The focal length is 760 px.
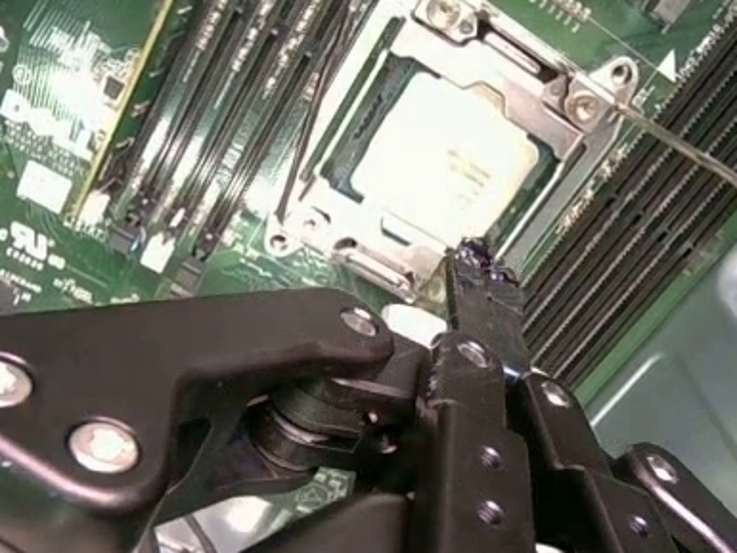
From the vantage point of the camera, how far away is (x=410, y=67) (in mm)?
207

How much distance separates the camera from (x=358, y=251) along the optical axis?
9.03 inches

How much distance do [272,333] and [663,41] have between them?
0.514 ft

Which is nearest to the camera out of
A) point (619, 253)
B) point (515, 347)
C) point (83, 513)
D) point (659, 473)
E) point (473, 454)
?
point (83, 513)

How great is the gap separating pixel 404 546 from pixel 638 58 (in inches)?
6.73

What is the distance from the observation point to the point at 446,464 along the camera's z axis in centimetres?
8.7

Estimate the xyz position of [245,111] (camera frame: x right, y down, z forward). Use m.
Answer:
(-0.033, -0.045, 0.216)

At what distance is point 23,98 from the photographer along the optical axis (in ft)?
0.72

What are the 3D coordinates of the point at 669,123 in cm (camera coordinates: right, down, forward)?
(8.4, -4.3, 21.1)

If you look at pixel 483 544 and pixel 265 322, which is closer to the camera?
pixel 483 544

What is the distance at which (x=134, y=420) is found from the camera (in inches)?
2.94

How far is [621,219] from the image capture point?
0.23 meters

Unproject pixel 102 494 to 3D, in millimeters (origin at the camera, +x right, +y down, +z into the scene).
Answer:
(-23, 19, 65)

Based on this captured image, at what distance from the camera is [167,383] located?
0.08m

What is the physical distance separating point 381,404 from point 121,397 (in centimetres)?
4.5

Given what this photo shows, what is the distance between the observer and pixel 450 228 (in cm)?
22.3

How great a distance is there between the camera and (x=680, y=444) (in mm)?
208

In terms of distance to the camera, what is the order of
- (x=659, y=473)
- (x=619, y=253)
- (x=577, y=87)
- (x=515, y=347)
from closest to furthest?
(x=659, y=473), (x=515, y=347), (x=577, y=87), (x=619, y=253)

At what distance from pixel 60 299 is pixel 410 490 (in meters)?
0.18

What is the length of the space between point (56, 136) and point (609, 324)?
0.577ft

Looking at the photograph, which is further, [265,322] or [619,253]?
[619,253]

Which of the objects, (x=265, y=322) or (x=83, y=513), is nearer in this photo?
(x=83, y=513)

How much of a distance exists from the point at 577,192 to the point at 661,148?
0.03m
